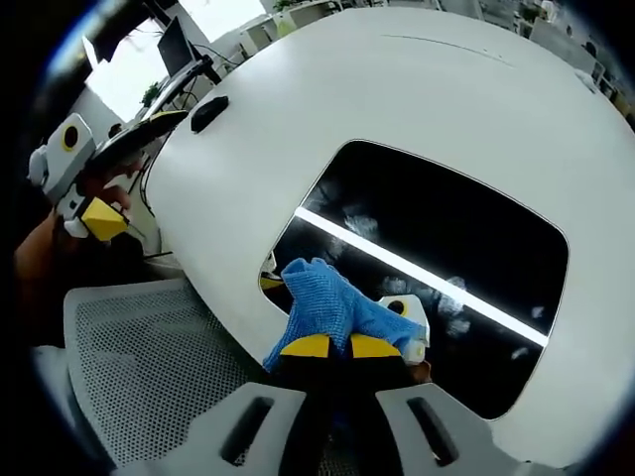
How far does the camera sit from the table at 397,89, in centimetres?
Maybe 19.9 cm.
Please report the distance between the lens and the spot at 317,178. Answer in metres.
0.179 m from the camera.
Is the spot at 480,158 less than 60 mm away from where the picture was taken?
no
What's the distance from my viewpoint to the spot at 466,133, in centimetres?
Estimated at 15.2 cm.
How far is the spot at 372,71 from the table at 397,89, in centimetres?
Looks like 7.2 cm.
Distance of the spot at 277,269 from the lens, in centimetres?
16.1 cm, roughly.
